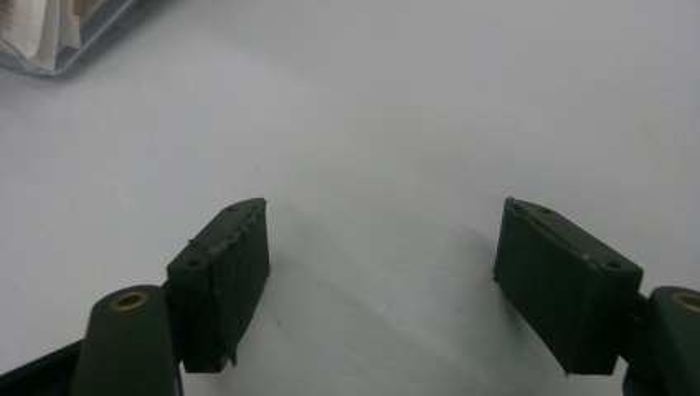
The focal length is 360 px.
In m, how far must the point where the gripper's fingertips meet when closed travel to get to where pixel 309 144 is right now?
0.038

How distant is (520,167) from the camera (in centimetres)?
12.3

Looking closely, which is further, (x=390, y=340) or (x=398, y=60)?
(x=398, y=60)

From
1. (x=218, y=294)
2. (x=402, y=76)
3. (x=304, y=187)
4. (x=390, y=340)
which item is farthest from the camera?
(x=402, y=76)

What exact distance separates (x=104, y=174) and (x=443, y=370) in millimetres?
124

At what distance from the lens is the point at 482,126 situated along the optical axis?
13.2 centimetres

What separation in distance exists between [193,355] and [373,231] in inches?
2.40

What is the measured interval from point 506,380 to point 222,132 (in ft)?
0.388

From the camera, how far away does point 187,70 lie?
0.148 metres

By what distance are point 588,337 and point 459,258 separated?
4.5cm

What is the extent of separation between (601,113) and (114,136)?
7.16 inches

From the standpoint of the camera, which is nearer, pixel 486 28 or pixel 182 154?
pixel 182 154

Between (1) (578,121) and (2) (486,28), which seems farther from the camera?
(2) (486,28)

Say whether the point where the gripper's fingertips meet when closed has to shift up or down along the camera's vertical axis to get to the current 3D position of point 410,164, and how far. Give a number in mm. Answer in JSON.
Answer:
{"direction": "up", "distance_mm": 18}

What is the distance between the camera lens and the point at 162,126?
0.436 ft

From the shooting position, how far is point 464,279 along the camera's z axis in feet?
0.340

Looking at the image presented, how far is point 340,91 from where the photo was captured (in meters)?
0.141

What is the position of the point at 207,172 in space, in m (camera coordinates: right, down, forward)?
(-0.049, -0.009, 0.123)

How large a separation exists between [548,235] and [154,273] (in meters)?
0.104

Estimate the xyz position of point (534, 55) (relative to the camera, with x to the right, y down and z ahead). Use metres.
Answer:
(0.078, -0.060, 0.151)

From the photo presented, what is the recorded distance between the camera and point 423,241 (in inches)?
4.31

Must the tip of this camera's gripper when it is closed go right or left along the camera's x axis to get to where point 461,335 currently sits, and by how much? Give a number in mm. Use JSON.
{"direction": "right", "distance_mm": 21}

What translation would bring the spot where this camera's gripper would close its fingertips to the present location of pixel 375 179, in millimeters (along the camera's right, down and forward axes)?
(0, -13, 8)

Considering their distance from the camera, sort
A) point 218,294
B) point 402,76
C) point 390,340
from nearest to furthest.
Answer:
point 218,294
point 390,340
point 402,76

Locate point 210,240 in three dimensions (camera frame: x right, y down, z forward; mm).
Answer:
(-27, 8, 70)

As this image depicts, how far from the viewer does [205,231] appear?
7.3 cm

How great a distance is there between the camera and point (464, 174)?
0.121 meters
